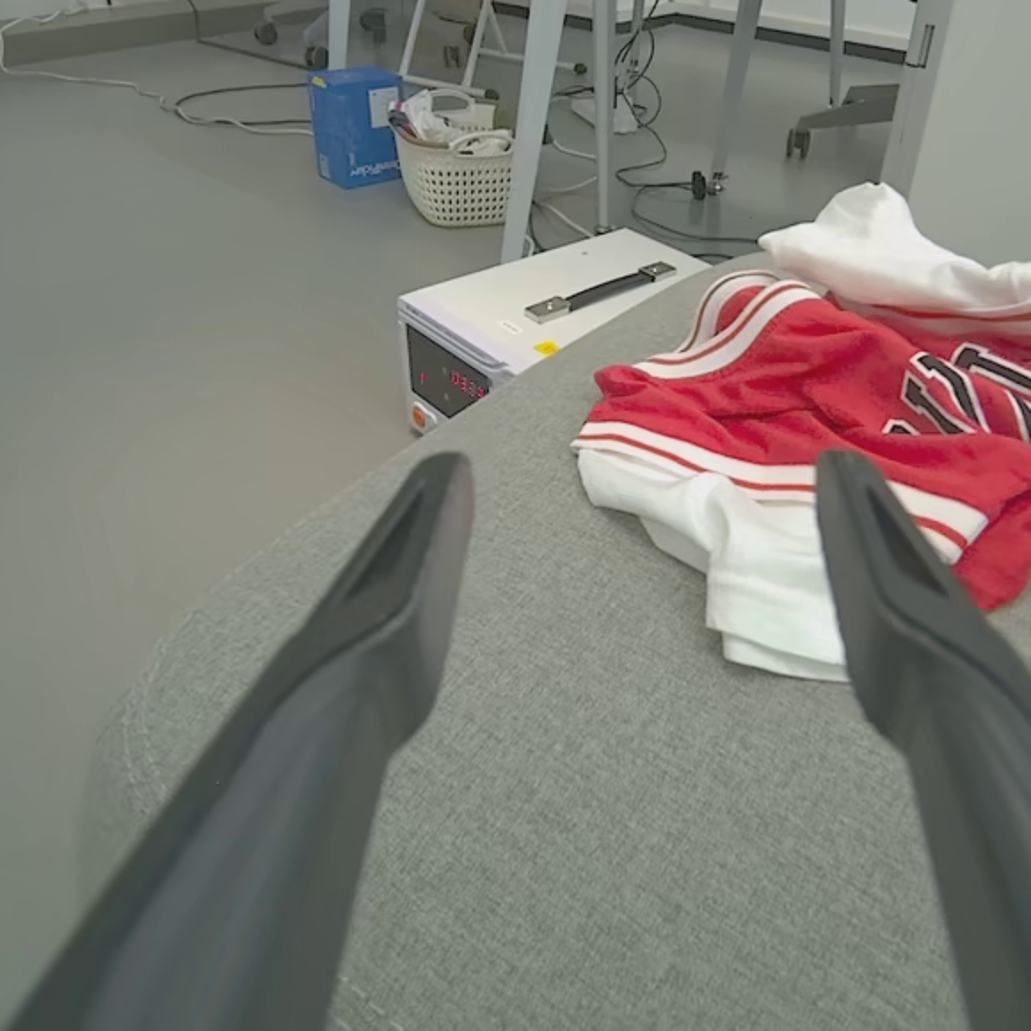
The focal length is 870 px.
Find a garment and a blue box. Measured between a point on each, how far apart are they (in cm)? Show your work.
Garment: at (983, 377), depth ≈ 31.6 cm
Blue box: at (351, 93), depth ≈ 159.3 cm
Gap across the image ≈ 84.9 cm
Depth gap = 159.3 − 31.6 = 127.7 cm
Straight-line distance = √(gap across the image² + depth gap²) = √(84.9² + 127.7²) = 153.3 cm
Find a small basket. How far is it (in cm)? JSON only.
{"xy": [461, 182], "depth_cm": 146.9}
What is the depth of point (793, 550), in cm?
26.8
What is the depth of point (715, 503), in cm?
28.8
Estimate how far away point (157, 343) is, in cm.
123.3
